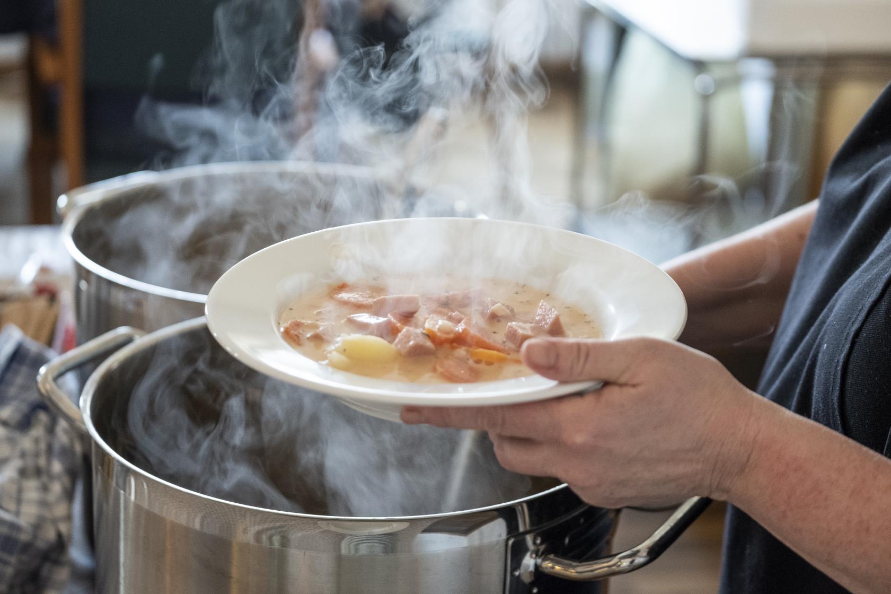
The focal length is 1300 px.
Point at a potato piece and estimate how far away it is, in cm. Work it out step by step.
Pixel: (365, 349)
Opposite edges: (335, 344), (398, 353)
Size in the image = √((398 - 335)² + (353 - 344)²) = 64 px
Actual size ≈ 3.3 cm
Distance = focal length × actual size / size in the image = 1300 × 3.3 / 64 = 67.0 cm
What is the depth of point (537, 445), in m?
0.674
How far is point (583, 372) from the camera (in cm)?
63.1
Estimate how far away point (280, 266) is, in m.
0.741
